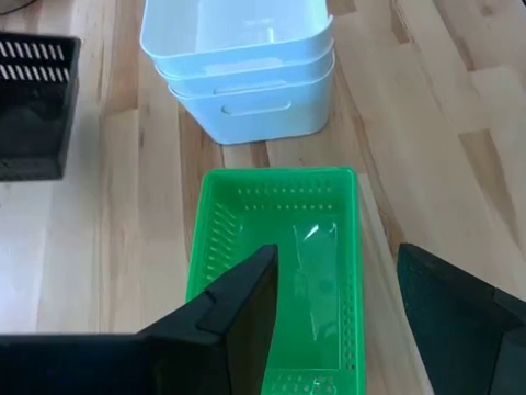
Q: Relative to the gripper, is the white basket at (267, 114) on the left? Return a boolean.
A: True
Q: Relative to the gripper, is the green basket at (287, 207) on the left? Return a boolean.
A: True
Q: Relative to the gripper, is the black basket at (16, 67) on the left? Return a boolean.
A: True
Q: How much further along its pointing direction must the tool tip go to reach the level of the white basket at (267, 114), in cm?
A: 21.8 centimeters or so.
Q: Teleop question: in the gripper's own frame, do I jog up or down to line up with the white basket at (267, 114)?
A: In the gripper's own frame, pointing straight at the white basket at (267, 114) requires the gripper to move up.
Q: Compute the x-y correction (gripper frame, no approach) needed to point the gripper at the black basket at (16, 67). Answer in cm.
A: The sideways and vertical offset from the gripper's axis to the black basket at (16, 67) is 28.8 centimeters left and 6.0 centimeters up.
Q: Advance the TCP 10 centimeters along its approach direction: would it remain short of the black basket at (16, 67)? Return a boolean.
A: True
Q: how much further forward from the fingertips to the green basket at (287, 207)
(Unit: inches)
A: 7.2 inches from the fingertips.
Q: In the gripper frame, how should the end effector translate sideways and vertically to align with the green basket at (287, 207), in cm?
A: The gripper should go 3.0 centimeters left and 5.3 centimeters down.
